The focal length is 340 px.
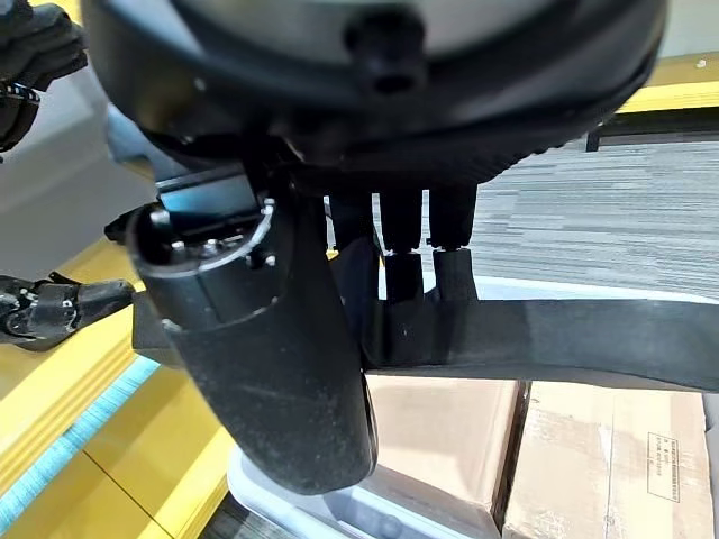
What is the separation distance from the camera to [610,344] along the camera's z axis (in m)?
0.091

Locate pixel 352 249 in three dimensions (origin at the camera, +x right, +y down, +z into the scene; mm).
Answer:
(-3, -12, 129)

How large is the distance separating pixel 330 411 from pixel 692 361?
92mm

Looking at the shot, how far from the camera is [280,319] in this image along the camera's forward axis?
0.205 ft

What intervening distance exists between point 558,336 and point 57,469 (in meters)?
1.125

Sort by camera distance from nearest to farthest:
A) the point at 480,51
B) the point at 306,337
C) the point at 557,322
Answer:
the point at 480,51, the point at 306,337, the point at 557,322

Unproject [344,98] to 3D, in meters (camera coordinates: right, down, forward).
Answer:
(-0.002, -0.026, 0.048)

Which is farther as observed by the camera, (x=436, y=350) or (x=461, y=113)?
(x=436, y=350)

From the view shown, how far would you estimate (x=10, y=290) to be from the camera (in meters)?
0.193

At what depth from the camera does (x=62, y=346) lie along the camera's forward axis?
522mm

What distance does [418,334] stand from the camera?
0.361 feet

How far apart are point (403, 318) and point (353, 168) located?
0.063 meters

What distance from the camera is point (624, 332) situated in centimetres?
9.2

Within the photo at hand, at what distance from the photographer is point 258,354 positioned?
0.210 feet

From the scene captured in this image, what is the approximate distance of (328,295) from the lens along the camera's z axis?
73 millimetres

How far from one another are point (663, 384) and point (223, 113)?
11.6 centimetres

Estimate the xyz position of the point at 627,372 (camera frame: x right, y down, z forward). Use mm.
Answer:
(69, 23, 87)

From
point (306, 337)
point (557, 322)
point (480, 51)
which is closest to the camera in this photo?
point (480, 51)

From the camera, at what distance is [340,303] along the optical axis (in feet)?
0.260

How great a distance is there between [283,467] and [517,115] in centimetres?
8.9

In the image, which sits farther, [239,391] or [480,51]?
[239,391]

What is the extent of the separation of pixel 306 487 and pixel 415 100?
93 mm
